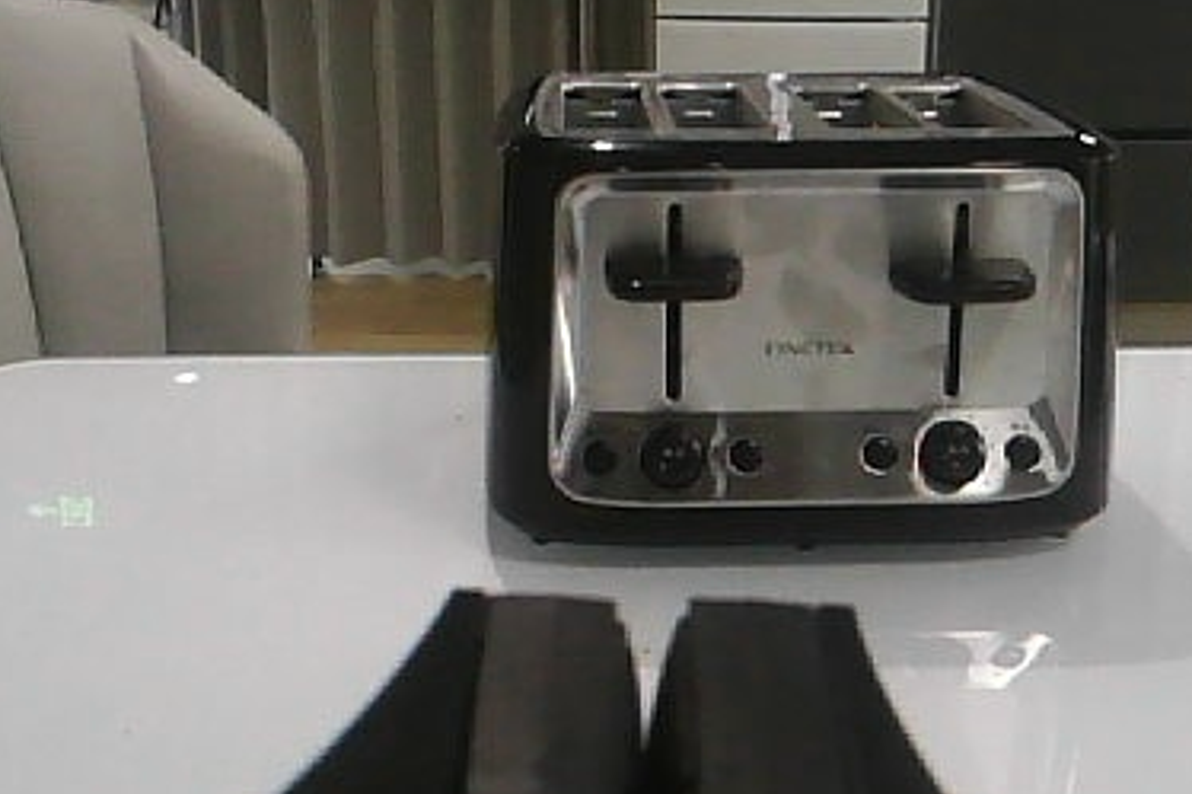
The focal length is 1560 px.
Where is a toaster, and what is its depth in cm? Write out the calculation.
Pixel: (801, 307)
Opposite edges: (498, 309), (1110, 309)
Span in pixels = 1110 − 498 = 612 px
Actual span ≈ 24.6 cm
Depth = focal length × actual span ÷ span in pixels = 1560 × 24.6 ÷ 612 = 62.7 cm
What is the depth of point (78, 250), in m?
1.60
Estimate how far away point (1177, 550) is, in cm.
66.0
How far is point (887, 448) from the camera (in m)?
0.64
